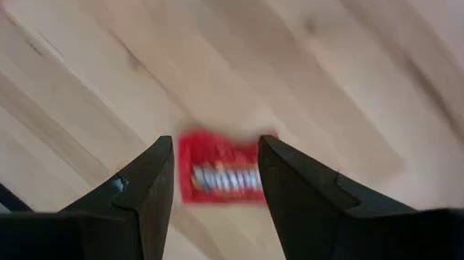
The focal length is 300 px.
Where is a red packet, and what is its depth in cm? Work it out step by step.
Position in the image: (219, 171)
Edge pixels: (221, 136), (221, 202)
Apparent span = 202 - 136 = 66 px
Actual span ≈ 5.2 cm
Depth = focal length * actual span / apparent span = 300 * 5.2 / 66 = 23.6 cm
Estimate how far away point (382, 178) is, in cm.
21.7
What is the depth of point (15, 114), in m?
0.25
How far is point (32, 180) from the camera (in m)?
0.27
